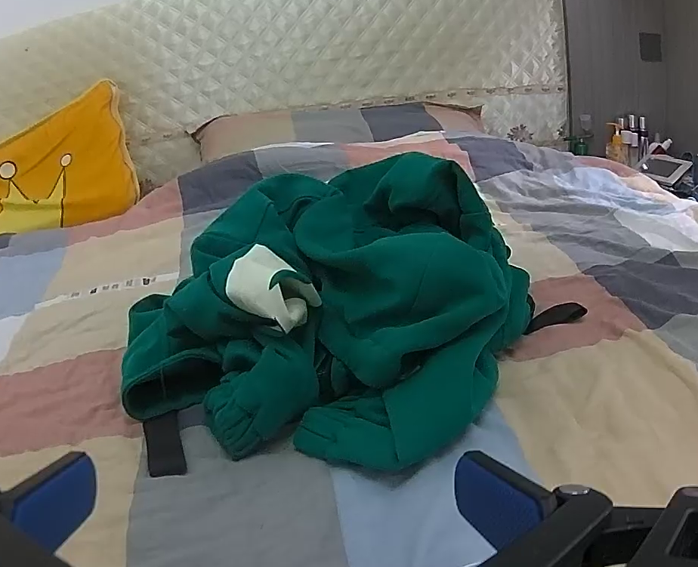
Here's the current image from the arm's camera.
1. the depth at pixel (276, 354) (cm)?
~40.7 centimetres
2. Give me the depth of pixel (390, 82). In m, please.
~1.361 metres
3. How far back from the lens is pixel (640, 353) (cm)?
~44.5 centimetres
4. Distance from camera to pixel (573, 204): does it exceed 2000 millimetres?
Nope
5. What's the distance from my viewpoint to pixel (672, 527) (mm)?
~70 millimetres
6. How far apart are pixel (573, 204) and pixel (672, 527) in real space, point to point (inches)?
~38.0 inches
